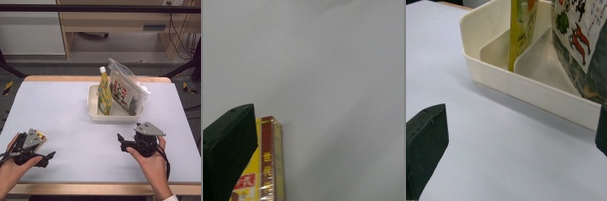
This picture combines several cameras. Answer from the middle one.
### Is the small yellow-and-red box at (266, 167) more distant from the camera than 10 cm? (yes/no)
Yes

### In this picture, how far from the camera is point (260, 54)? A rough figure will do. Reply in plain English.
About 24 cm from the camera.

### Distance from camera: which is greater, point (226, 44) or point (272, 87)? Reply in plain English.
Point (226, 44) lies farther out.

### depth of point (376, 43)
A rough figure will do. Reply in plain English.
It's about 20 cm away.

